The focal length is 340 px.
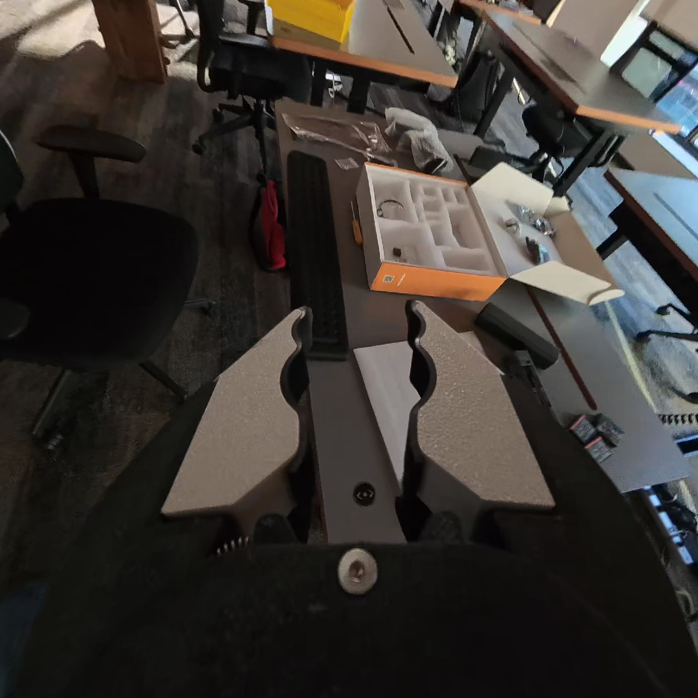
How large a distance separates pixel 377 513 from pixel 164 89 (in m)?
2.774

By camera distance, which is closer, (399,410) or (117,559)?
(117,559)

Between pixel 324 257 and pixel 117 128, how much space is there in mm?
1953

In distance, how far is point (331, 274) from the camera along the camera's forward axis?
684mm

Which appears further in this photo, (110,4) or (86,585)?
(110,4)

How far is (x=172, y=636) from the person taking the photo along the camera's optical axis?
0.046m

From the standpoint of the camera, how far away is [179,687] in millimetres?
42

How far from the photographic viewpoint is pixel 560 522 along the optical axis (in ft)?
0.195

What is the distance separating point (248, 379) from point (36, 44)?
10.880ft

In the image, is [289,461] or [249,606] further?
[289,461]

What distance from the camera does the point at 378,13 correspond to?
150.2cm

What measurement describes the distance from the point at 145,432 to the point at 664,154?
4280 mm

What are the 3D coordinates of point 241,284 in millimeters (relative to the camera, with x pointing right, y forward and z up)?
(-474, 1513, 293)

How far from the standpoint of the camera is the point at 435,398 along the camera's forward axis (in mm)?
87

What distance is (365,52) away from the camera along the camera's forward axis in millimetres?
1240

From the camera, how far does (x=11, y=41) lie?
204.4cm

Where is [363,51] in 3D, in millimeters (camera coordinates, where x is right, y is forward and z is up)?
(58, 1237, 1133)

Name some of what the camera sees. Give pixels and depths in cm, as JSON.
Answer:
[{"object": "wooden post", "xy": [119, 3], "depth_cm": 182.5}, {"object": "grey desk", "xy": [603, 362], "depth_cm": 75.9}, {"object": "red bag", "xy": [271, 226], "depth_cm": 145.2}, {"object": "black office chair", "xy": [71, 271], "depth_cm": 85.7}, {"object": "black case", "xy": [517, 334], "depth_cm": 68.5}, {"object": "white sheet", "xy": [389, 388], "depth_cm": 60.0}]
